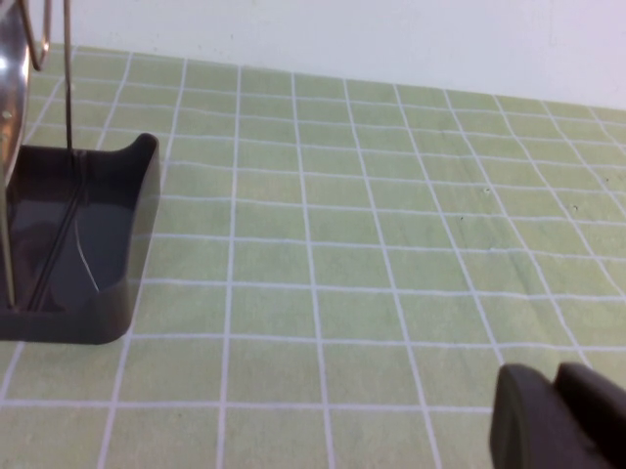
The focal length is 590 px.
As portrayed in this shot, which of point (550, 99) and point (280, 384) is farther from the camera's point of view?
point (550, 99)

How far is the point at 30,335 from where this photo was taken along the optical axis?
0.387 metres

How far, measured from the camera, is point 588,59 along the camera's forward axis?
0.755m

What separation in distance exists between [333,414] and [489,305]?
174 millimetres

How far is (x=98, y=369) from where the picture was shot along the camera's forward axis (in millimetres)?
383

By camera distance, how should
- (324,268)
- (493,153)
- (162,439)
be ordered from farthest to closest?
(493,153), (324,268), (162,439)

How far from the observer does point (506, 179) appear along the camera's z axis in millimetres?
630

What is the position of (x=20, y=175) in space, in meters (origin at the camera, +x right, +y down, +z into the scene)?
(-0.243, -0.060, 0.500)

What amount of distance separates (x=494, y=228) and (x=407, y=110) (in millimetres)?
215

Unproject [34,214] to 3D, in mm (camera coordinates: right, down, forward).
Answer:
(-223, -27, 482)

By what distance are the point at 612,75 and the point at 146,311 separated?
672 millimetres

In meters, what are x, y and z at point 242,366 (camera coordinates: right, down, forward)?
(-0.047, 0.081, 0.401)

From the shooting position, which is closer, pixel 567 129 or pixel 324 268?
pixel 324 268

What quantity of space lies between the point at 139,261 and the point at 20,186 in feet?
0.491

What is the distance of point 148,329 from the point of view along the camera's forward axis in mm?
412

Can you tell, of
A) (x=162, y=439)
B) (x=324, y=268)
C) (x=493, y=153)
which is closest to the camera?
(x=162, y=439)

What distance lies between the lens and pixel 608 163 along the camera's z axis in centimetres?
68.8

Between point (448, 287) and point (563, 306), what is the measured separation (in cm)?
9.7

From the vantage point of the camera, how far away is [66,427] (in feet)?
1.150

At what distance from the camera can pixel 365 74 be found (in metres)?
0.747

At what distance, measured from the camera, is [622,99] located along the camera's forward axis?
31.38 inches

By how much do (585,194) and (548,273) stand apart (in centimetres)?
15.4

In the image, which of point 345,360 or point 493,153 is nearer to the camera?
point 345,360
